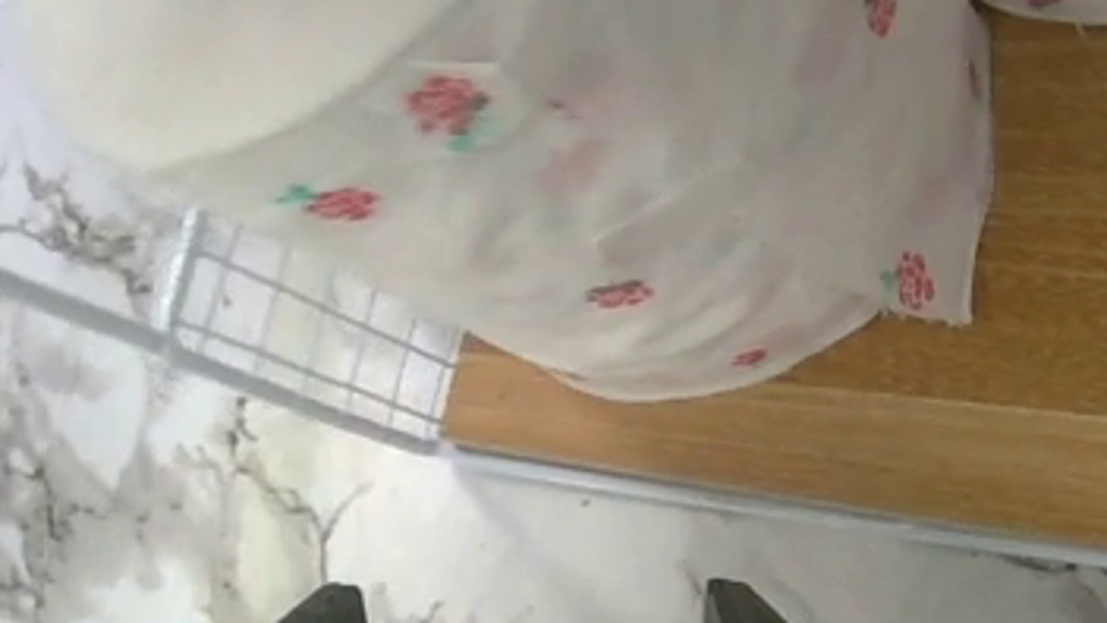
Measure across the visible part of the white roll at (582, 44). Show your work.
Physical size: about 14.7 cm
Edges: (29, 44), (982, 44)
Apparent size = 982 - 29 = 953 px
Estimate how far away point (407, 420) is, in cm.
29.4
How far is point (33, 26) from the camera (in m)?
0.175
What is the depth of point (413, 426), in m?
0.292
